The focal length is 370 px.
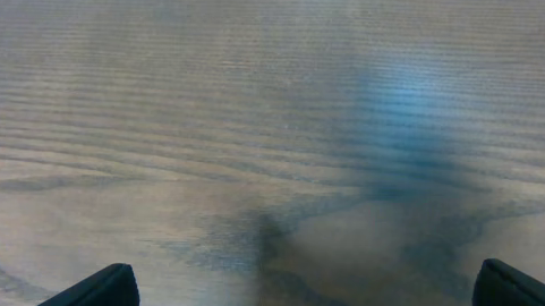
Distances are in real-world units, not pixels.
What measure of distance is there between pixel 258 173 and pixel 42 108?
0.502 feet

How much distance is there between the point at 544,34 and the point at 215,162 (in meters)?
0.217

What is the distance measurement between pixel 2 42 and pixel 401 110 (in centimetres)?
28.6

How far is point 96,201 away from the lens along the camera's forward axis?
213 millimetres

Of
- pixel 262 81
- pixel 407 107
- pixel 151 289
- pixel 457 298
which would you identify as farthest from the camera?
pixel 262 81

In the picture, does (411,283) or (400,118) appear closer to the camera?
(411,283)

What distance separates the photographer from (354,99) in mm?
216

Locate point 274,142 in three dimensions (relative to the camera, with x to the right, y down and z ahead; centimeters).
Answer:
(0.2, -0.6, 21.2)

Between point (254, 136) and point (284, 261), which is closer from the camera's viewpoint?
point (284, 261)

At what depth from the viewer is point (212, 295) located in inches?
7.15

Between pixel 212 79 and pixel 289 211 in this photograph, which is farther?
pixel 212 79

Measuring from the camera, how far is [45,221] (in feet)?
0.696

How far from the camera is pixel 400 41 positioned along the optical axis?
0.229 m

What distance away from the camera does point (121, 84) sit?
0.246 m

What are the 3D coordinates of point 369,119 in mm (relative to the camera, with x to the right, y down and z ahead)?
(56, -19, 208)

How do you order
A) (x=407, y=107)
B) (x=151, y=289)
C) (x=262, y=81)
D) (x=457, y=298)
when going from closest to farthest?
(x=457, y=298)
(x=151, y=289)
(x=407, y=107)
(x=262, y=81)

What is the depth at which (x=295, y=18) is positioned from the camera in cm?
25.0

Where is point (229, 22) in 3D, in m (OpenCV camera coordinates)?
(-0.029, -0.091, 0.257)

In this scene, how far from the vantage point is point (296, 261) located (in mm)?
182

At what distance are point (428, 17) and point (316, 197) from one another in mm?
144

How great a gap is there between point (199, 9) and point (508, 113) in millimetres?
213

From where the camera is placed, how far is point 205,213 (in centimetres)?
20.0

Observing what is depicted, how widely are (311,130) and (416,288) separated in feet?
0.323
